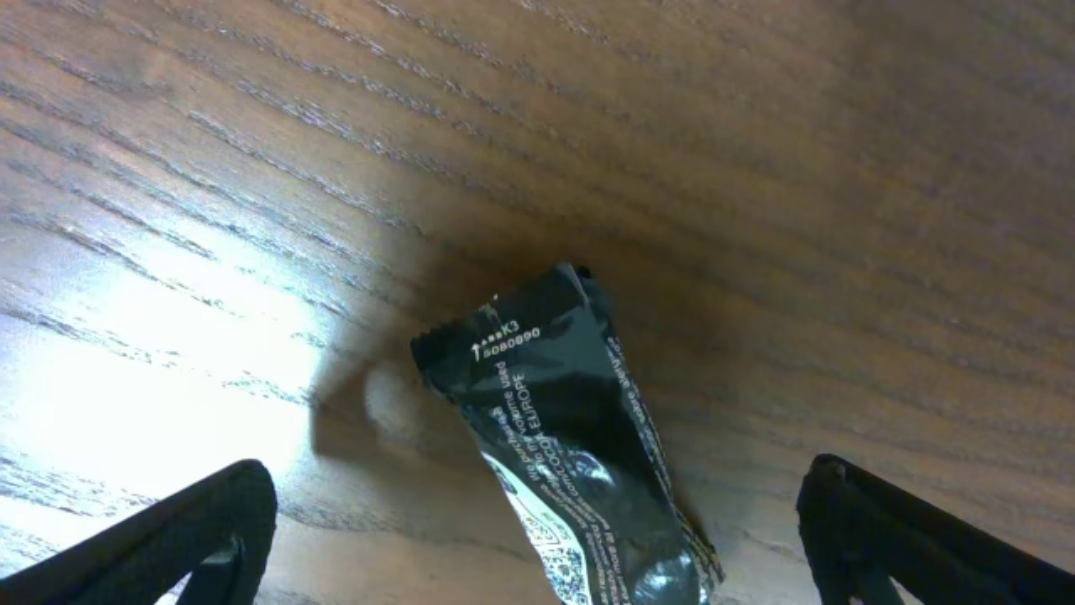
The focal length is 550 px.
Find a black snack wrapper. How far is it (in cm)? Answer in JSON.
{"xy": [524, 362], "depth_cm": 8.8}
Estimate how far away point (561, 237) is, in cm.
10.1
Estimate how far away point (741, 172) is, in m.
0.099
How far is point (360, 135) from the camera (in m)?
0.095
